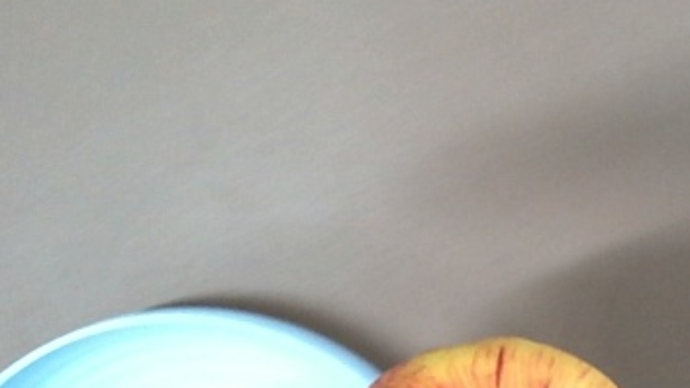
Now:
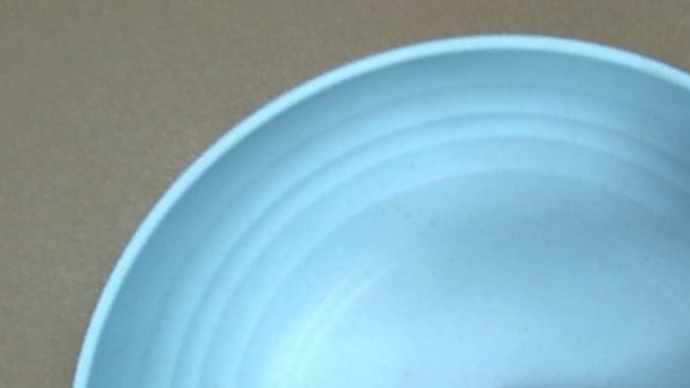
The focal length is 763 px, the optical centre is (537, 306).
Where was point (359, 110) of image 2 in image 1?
[85, 349]
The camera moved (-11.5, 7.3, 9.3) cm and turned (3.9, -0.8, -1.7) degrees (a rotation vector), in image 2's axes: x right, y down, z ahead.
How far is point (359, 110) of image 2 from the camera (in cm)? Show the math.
Same point in image 1: (85, 349)
Lens distortion: small
Without the rotation = (85, 349) rotated by (-3.9, 0.8, 1.7) degrees = (95, 388)
Disparity in y = 388 - 110 = 278 px
Pixels from centre = 388 - 306 = 82 px
Depth = (focal length × move down - pixels from centre × move ahead) / disparity = (763 × 7.3 - 82 × 9.3) / 278 = (5569.9 - 762.6) / 278 = 4807.3 / 278 = 17.3 cm
